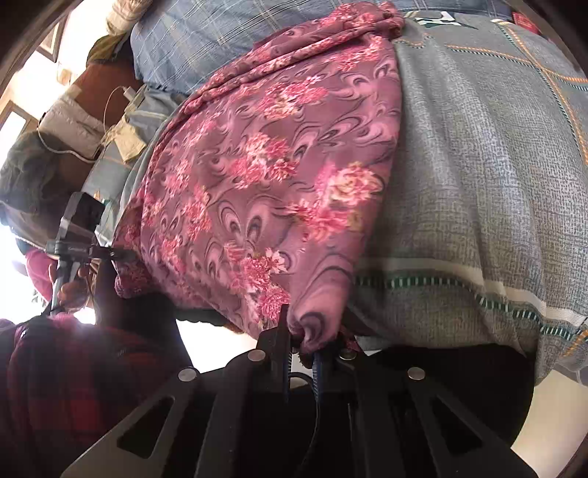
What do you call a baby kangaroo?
A joey

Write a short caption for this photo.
Gripper holding floral fabric over denim

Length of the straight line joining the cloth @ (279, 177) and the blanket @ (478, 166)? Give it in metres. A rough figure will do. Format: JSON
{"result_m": 0.13}

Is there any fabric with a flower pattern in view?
Yes, there is.

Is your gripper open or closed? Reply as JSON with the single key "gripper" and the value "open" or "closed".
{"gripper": "closed"}

